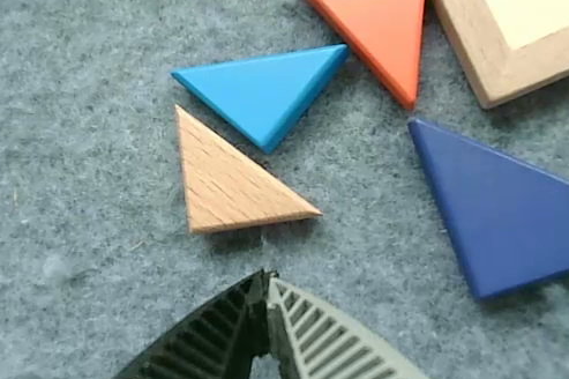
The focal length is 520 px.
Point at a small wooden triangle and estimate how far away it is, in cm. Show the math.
Location: (226, 181)
Edge pixels: (195, 233), (249, 158)
Size in pixels = √((249 − 195)² + (233 − 158)²) = 92 px
Real size ≈ 2.4 cm
Distance = focal length × real size / size in pixels = 520 × 2.4 / 92 = 13.6 cm
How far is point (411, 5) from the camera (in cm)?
13.0
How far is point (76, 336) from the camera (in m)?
0.146
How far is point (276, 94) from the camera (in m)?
0.134
